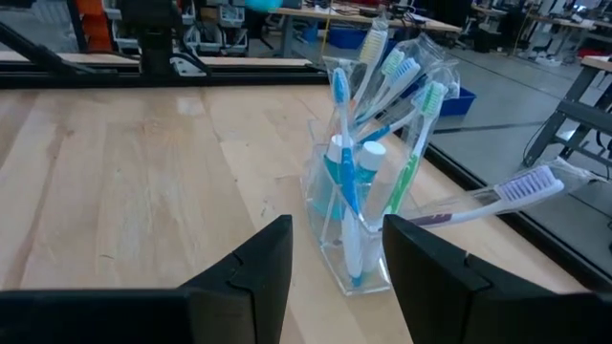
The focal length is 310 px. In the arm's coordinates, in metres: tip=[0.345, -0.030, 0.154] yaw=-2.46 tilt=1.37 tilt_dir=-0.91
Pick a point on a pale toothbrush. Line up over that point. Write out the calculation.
Pale toothbrush: pixel (528, 189)
Spot straight below the gripper: below the image
Gap right in the image ≈ 0.117 m
Gap up in the image ≈ 0.061 m
Image right, in the arm's axes = (cos(yaw), sin(yaw)) = (cos(-2.46), sin(-2.46)) = (-0.777, -0.630)
Image up, in the arm's axes = (-sin(yaw), cos(yaw)) = (0.630, -0.777)
Move = gap right × image right + gap up × image up = 0.117 × (-0.777, -0.630) + 0.061 × (0.630, -0.777) = (-0.052, -0.121) m
Target = tip + move = (0.345, -0.030) + (-0.052, -0.121) = (0.293, -0.151) m
Distance to move = √((-0.052)² + (-0.121)²) = 0.132 m
Lined up to begin with (within 0.02 m)? 0.132 ≥ 0.02, so no
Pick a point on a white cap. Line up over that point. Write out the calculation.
White cap: pixel (373, 152)
Spot straight below the gripper: below the image
Gap right in the image ≈ 0.056 m
Gap up in the image ≈ 0.169 m
Image right, in the arm's axes = (cos(yaw), sin(yaw)) = (cos(-2.46), sin(-2.46)) = (-0.777, -0.630)
Image up, in the arm's axes = (-sin(yaw), cos(yaw)) = (0.630, -0.777)
Move = gap right × image right + gap up × image up = 0.056 × (-0.777, -0.630) + 0.169 × (0.630, -0.777) = (0.063, -0.167) m
Target = tip + move = (0.345, -0.030) + (0.063, -0.167) = (0.408, -0.197) m
Distance to move = √(0.063² + (-0.167)²) = 0.178 m
Lined up to begin with (within 0.02 m)? 0.178 ≥ 0.02, so no
